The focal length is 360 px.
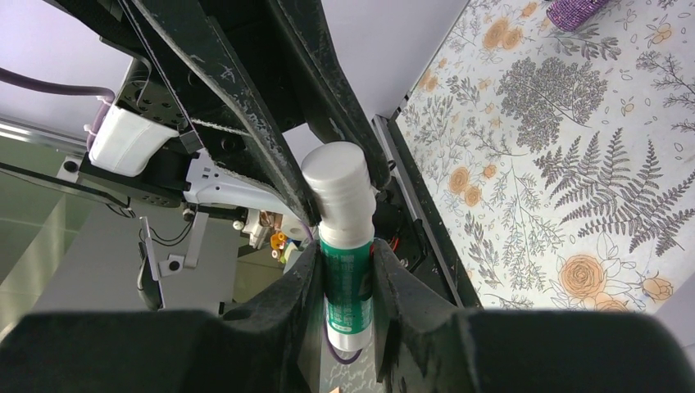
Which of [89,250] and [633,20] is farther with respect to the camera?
[89,250]

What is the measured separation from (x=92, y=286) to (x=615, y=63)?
2.598 meters

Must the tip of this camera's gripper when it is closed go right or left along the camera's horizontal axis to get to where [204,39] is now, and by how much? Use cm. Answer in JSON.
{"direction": "left", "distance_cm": 4.7}

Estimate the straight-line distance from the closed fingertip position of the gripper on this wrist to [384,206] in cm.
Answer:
43.6

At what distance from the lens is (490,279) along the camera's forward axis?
1.350 ft

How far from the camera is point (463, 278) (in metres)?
0.451

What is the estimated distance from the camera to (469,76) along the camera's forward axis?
54.3 centimetres

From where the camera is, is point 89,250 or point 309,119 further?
point 89,250

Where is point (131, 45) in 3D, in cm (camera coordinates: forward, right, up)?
(22.0, -13.8, 9.8)

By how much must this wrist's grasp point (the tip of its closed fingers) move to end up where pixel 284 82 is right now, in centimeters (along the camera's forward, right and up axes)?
(1.0, -2.9, 7.2)

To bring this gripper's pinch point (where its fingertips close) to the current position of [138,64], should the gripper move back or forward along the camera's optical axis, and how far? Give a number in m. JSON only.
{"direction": "forward", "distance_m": 0.101}

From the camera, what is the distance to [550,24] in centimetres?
42.4

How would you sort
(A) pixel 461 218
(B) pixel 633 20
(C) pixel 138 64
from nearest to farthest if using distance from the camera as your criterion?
(C) pixel 138 64 < (B) pixel 633 20 < (A) pixel 461 218

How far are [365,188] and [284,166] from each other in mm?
26

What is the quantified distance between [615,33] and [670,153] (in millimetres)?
144

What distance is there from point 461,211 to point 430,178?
98mm

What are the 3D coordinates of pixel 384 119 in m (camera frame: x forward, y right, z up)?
(0.811, 0.078, 0.186)

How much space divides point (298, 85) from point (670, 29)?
0.352 meters

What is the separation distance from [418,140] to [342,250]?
1.759ft

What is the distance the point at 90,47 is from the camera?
2.073ft

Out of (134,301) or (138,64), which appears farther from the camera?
(134,301)

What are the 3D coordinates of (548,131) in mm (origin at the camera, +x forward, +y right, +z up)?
(390, 219, 77)

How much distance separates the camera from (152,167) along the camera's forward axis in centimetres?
46.1

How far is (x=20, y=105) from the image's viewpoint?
0.685 m

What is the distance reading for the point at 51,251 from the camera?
310.8cm

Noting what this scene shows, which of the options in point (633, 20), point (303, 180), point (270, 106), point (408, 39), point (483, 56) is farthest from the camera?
point (408, 39)

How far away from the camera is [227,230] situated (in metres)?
2.793
